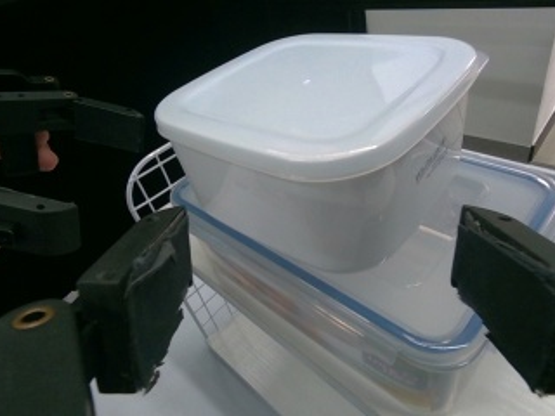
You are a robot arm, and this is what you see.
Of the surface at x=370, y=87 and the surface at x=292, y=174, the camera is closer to the surface at x=292, y=174.
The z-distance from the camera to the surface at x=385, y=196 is 152 mm.
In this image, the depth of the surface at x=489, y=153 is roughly 1633 mm.
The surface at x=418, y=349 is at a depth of 132 mm.
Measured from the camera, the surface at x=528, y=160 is 1540 mm away.
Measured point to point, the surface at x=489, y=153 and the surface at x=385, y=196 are 1749 mm apart.
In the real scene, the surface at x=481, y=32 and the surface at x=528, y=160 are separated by 567 mm, point to point.
